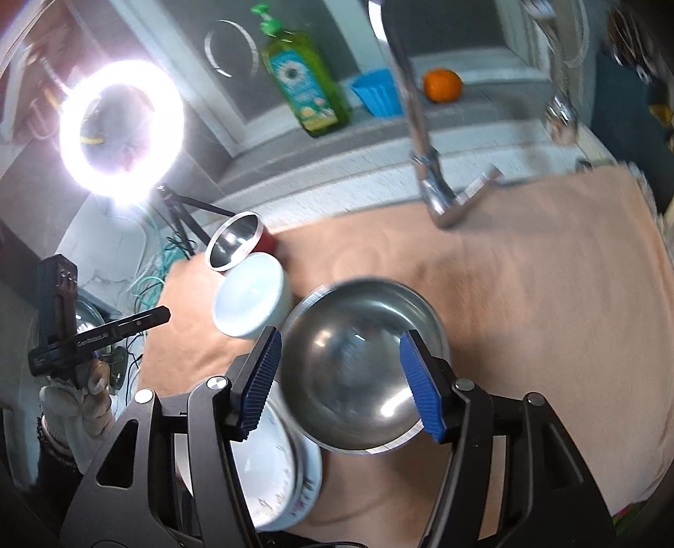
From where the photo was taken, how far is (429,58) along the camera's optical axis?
0.358 m

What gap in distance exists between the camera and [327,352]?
0.214 m

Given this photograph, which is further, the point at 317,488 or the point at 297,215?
the point at 297,215

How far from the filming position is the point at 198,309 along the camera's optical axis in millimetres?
397

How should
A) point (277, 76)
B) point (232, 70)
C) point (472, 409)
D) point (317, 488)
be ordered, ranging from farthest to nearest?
point (232, 70), point (277, 76), point (317, 488), point (472, 409)

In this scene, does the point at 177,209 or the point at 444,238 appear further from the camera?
the point at 177,209

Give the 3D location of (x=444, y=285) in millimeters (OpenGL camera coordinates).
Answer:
(109, -16, -252)

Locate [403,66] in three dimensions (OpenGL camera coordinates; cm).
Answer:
(5.8, 18.1, -17.5)

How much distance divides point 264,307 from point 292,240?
12.2cm

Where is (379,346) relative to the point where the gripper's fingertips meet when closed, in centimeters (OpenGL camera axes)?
(3.2, -2.6, -7.5)

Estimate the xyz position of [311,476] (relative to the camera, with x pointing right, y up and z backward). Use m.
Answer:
(-0.025, -0.192, -0.185)

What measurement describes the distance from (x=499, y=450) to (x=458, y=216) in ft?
0.786

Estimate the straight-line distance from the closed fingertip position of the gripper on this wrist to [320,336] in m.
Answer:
0.093

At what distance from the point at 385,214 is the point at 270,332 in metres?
0.261

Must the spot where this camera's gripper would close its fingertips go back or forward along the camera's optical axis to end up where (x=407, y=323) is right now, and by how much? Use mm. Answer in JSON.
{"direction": "forward", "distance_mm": 66}

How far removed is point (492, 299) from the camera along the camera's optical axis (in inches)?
8.74

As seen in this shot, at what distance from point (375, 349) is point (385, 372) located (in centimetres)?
2.1

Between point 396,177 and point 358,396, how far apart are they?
34.8 cm

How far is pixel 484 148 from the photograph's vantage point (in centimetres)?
35.4

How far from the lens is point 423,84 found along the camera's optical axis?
333 millimetres

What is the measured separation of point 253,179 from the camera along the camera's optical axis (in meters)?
0.496

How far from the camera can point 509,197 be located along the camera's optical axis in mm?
263

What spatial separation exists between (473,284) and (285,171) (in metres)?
0.394

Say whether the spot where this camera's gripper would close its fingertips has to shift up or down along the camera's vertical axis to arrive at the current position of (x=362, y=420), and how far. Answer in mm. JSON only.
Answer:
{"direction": "down", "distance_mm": 81}

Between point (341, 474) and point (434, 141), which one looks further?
point (434, 141)

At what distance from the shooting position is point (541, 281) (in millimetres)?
204

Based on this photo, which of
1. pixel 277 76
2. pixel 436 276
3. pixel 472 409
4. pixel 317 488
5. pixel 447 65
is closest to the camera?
pixel 472 409
